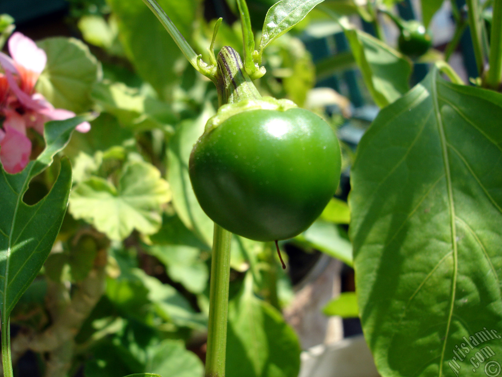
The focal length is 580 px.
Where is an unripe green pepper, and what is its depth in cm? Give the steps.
Location: (262, 161)
Edges: (220, 53), (291, 237)
Apparent size = √((291 − 220)² + (237 − 53)²) = 197 px
Real size ≈ 4.2 cm
Depth = focal length × real size / apparent size = 580 × 4.2 / 197 = 12.4 cm
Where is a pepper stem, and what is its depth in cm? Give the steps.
Location: (233, 79)
Edges: (222, 47), (240, 100)
Apparent size = √((240 − 222)² + (100 − 47)²) = 56 px
Real size ≈ 1.3 cm
Depth = focal length × real size / apparent size = 580 × 1.3 / 56 = 13.5 cm
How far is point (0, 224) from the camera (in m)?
0.147
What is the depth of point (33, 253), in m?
0.145
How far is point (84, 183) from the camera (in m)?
0.192
